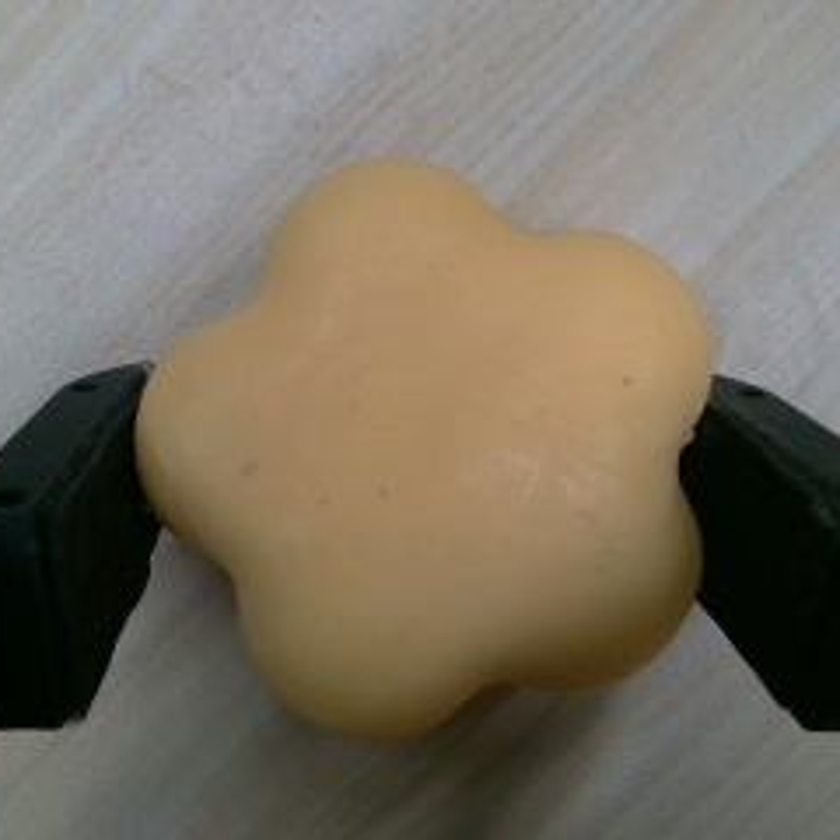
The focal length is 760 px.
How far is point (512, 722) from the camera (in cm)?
11.0
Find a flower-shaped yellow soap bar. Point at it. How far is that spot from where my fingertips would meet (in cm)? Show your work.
Where the fingertips would meet: at (425, 433), depth ≈ 11.2 cm
Flower-shaped yellow soap bar: at (414, 428), depth ≈ 7.3 cm
Ahead = object depth − fingertip depth = 7.3 − 11.2 = -3.9 cm
Right of the fingertips ≈ -0.4 cm
Down from the fingertips ≈ -0.1 cm
Straight-line distance = √(ahead² + right² + down²) = √((-3.9)² + (-0.4)² + (-0.1)²) = 3.9 cm
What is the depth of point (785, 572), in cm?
7.4
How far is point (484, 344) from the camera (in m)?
0.076
